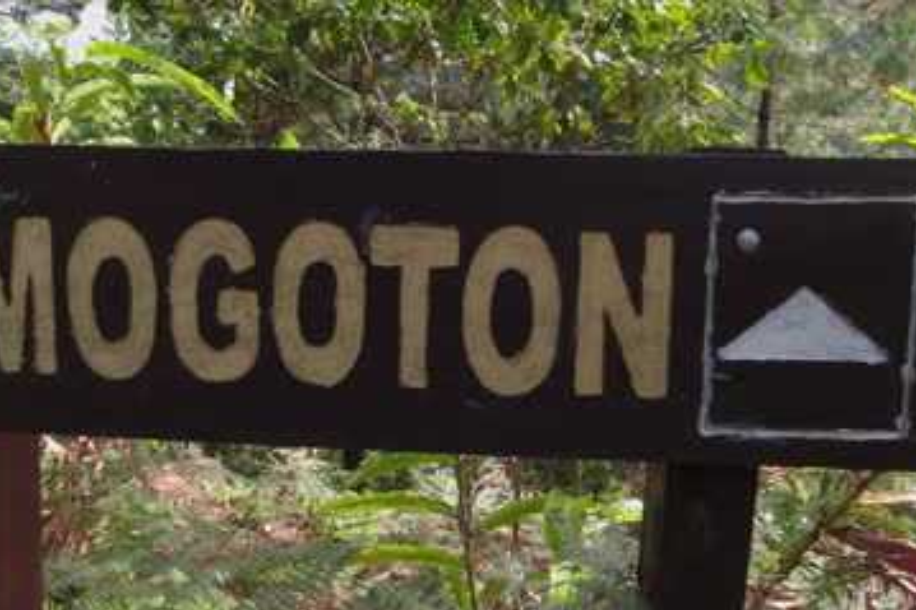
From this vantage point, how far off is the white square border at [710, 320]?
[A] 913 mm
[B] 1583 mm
A
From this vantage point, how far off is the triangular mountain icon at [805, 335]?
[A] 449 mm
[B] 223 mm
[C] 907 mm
C
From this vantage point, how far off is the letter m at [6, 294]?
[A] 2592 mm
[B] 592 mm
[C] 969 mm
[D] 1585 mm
C
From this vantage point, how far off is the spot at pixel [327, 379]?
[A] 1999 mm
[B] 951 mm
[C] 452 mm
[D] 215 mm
B
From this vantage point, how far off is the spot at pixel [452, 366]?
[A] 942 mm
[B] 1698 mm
A
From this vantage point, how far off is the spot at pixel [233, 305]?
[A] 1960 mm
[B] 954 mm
B
